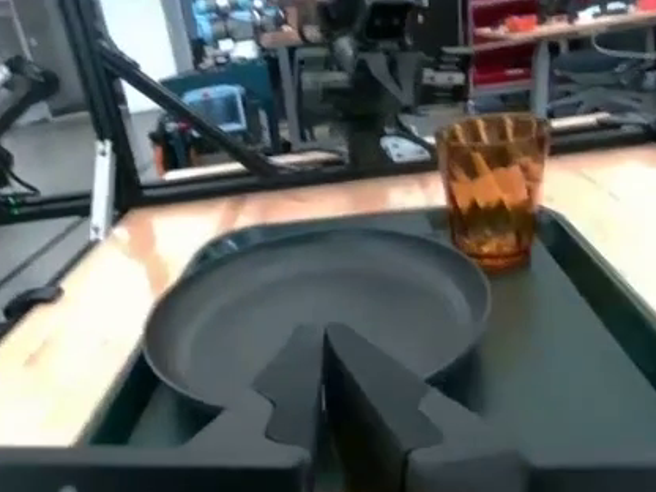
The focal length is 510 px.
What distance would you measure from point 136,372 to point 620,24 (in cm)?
338.8

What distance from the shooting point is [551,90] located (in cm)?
377.5

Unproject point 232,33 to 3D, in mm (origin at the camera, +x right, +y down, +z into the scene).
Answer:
(-548, -1209, 2865)

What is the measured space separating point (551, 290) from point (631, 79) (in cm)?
396.0

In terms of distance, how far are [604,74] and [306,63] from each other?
3.828m

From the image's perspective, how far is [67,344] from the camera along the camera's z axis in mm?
406

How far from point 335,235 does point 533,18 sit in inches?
137.58

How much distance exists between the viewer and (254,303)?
16.20 inches

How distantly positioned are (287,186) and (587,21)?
123.25 inches

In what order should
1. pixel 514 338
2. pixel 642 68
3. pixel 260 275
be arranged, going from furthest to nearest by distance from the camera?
pixel 642 68 > pixel 260 275 > pixel 514 338

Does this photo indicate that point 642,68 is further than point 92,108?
Yes

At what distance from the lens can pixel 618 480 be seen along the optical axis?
0.120ft

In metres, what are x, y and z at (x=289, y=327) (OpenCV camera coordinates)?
(-0.030, 0.061, 0.378)

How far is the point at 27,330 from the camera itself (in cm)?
43.5

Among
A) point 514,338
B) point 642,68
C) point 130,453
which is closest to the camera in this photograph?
point 130,453

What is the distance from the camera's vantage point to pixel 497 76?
12.039ft

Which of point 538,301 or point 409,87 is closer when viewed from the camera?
point 538,301

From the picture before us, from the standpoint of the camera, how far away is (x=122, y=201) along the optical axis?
71.1 cm

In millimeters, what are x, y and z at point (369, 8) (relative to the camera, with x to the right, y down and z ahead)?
(40, -234, 511)

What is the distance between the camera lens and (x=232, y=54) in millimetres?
2710

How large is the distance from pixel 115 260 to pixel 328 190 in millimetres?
285

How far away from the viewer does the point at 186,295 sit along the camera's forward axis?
1.298ft

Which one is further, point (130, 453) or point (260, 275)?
point (260, 275)
